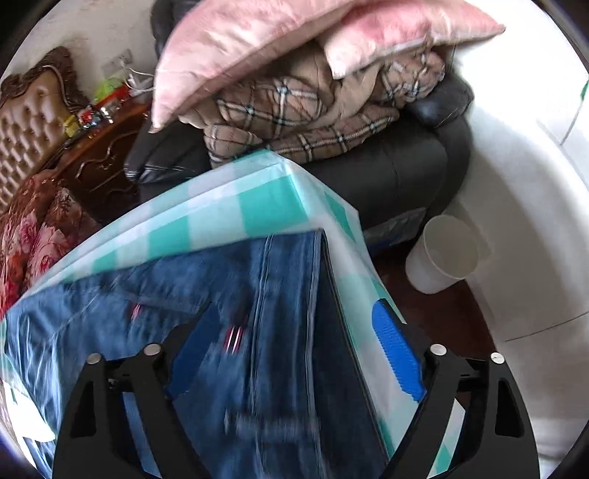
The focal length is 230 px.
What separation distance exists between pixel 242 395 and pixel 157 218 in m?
0.21

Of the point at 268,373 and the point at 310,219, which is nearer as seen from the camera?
the point at 268,373

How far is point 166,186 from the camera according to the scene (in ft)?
1.24

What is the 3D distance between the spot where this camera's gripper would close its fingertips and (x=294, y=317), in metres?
0.02

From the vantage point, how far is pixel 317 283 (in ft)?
0.51

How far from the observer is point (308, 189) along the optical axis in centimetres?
21.3

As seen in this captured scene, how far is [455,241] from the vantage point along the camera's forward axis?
25.58 inches

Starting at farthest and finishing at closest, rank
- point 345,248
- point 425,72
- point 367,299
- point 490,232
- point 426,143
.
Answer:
point 490,232
point 426,143
point 425,72
point 345,248
point 367,299

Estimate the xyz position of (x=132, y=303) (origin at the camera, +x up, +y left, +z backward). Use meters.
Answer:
(-0.055, 0.156, -0.171)

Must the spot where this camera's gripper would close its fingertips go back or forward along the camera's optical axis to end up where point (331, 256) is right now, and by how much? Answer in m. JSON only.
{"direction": "forward", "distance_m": 0.052}

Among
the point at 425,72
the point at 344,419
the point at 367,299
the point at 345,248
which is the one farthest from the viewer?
the point at 425,72

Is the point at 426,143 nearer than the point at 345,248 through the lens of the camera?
No

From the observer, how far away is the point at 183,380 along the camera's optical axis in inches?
2.70

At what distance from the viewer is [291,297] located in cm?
15.3

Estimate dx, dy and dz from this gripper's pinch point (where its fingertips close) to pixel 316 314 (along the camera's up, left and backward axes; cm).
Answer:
(-1.0, -1.2, -1.9)

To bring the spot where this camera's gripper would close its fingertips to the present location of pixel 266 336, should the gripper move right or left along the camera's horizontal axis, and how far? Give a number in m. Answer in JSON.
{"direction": "left", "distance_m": 0.021}

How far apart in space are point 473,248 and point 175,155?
2.903 feet

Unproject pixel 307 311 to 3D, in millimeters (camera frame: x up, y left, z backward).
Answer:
(-44, -7, -146)

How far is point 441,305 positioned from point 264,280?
847 mm

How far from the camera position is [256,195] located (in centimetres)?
21.9

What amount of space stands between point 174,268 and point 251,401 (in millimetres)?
130

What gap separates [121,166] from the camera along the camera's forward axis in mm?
655

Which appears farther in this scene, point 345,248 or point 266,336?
point 345,248

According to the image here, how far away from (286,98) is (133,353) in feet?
1.45

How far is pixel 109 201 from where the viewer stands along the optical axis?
2.434ft

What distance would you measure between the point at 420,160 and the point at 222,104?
44.5 centimetres

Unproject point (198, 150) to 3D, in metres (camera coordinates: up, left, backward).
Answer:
(0.175, 0.181, -0.369)
